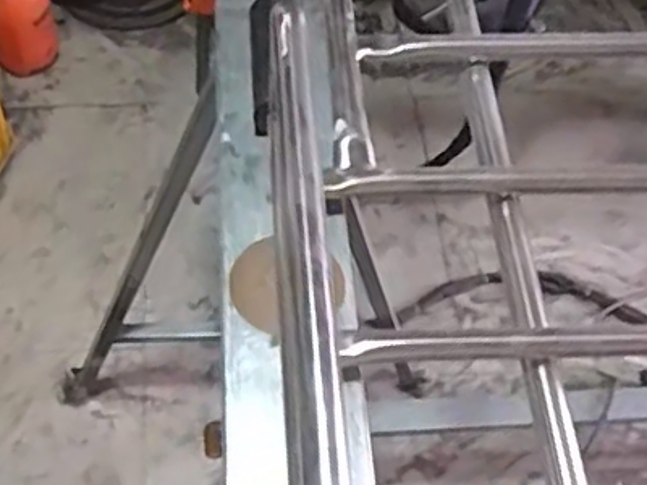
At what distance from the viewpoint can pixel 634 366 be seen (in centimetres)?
174.9

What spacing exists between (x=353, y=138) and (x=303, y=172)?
0.195 m

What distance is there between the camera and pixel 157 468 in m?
1.593

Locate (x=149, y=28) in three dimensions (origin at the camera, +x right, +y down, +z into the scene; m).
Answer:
(-0.435, -0.533, 2.226)

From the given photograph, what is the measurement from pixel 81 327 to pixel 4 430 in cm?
24.4

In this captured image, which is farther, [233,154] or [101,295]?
[101,295]

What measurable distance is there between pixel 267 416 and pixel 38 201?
1.465 meters

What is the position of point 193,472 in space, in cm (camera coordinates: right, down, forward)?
(-23.2, 40.9, 158.0)

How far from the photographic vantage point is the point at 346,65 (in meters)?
0.760

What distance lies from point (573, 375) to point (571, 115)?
810mm

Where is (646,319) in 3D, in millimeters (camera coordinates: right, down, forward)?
(640, 154, 1857)

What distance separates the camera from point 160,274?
5.892 ft

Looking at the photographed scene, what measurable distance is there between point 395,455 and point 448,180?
1023mm

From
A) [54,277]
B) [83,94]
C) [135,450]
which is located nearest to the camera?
[135,450]

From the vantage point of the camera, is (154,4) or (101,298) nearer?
(101,298)

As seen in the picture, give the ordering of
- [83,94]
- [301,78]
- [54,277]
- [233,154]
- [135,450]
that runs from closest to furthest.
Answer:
[301,78] → [233,154] → [135,450] → [54,277] → [83,94]

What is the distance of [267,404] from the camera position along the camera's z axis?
24.70 inches

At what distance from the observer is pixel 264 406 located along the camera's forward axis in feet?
2.055

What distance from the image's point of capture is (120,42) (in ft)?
7.111

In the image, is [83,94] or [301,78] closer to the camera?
[301,78]

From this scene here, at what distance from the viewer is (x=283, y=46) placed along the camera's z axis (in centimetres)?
60.8

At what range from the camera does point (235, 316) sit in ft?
2.163

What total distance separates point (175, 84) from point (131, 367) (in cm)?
72.4
